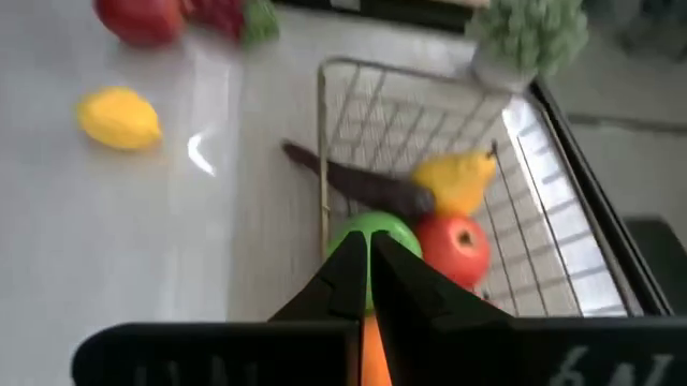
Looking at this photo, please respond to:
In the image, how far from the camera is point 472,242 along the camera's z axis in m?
0.295

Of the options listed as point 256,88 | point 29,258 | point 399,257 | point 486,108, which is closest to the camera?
point 399,257

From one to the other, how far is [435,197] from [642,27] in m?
3.435

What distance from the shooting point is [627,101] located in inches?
86.19

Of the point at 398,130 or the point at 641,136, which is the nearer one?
the point at 398,130

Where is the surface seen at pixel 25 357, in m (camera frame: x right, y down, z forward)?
(-0.217, 0.115, 0.238)

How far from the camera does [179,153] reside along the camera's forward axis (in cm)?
34.1

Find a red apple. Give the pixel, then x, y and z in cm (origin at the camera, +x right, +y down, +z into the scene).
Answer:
(456, 247), at (9.6, 4.7, 28.9)

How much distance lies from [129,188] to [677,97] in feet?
10.850

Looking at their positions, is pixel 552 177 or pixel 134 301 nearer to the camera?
pixel 134 301

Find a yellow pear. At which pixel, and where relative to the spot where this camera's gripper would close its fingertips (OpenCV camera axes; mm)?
(456,182), offset (93, -25, 205)

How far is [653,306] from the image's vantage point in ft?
1.288

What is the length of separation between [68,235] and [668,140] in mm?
2863

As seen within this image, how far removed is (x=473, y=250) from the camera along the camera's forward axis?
292mm

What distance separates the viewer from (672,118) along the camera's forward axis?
222.6cm

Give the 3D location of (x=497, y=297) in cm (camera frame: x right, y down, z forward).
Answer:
(15.9, 11.0, 35.4)

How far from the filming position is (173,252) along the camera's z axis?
29.6cm

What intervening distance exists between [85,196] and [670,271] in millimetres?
2145

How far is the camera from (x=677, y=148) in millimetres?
2073
